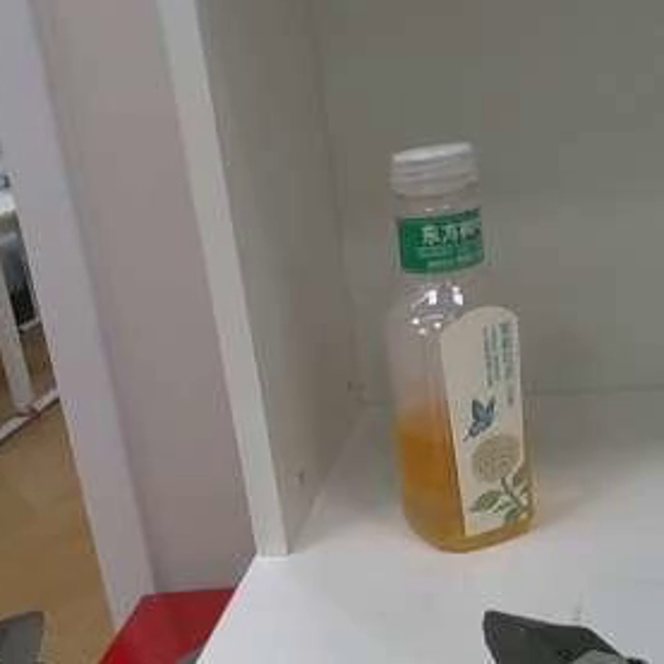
13 centimeters wide hole, the juice bottle at column 456, row 351 pass or not -> Yes
How much length does the juice bottle at column 456, row 351 have, in centimetres? -> 20.2 centimeters
Please tell me the depth of the green label at column 435, row 243 as seen from the camera. In centimetres, please. -> 45.3 centimeters
Find the distance between the juice bottle at column 456, row 351 and the camera. In centimetres, please. -> 45.6 centimeters
